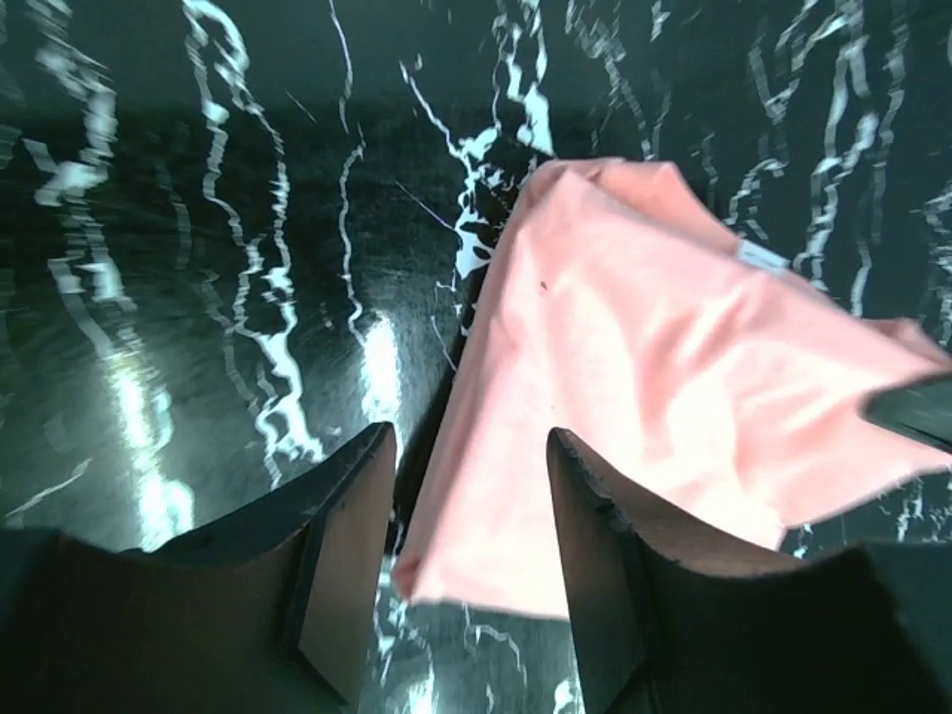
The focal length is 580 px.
| range to the small white sewn-in label (cm) | 28 |
| the small white sewn-in label left or right of hand | right |
| the peach cloth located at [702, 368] side-to-side offset from the jaws (cm; use signs: + is left) | -11 |
